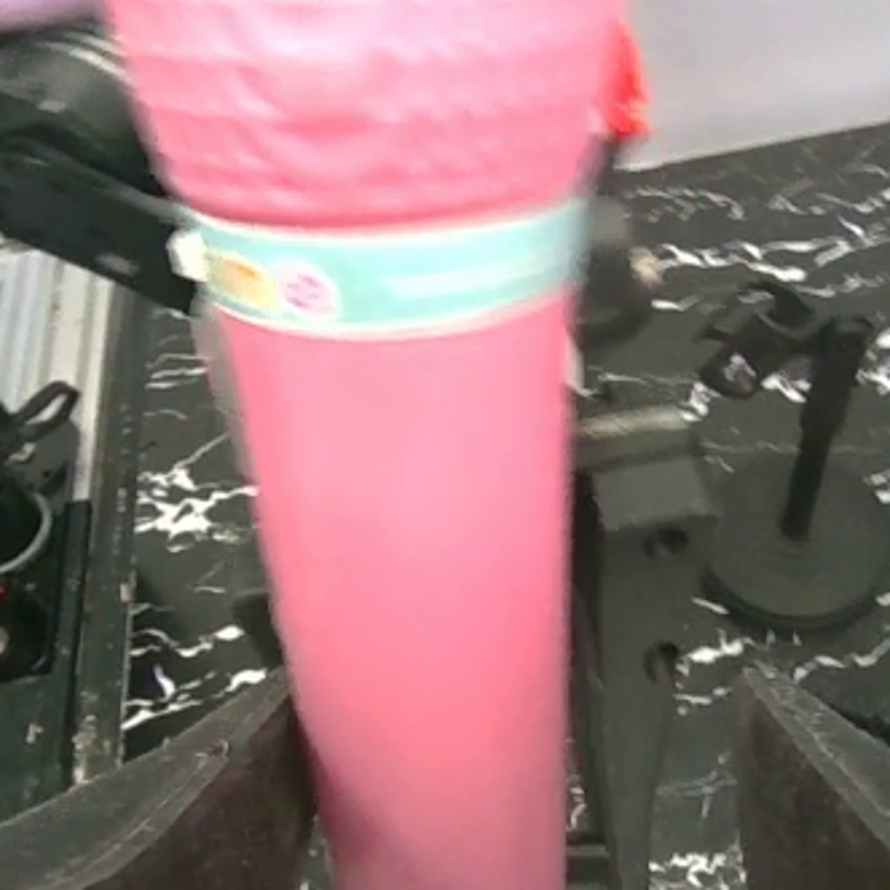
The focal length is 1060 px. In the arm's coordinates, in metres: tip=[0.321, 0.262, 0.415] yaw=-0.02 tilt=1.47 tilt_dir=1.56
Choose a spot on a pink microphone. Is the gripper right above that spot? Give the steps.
Pink microphone: pixel (368, 71)
Going straight down, the gripper lands at: (524, 689)
Gap right in the image ≈ -0.004 m
Gap up in the image ≈ 0.016 m
Image right, in the arm's axes = (cos(yaw), sin(yaw)) = (cos(-0.02), sin(-0.02)) = (1.000, -0.020)
Image up, in the arm's axes = (-sin(yaw), cos(yaw)) = (0.020, 1.000)
Move = gap right · image right + gap up · image up = -0.004 · (1.000, -0.020) + 0.016 · (0.020, 1.000) = (-0.004, 0.016) m
Goal = tip + move = (0.321, 0.262) + (-0.004, 0.016) = (0.317, 0.278) m
Length of the move = √((-0.004)² + 0.016²) = 0.016 m
Lined up (within 0.02 m)? 0.016 < 0.02, so yes
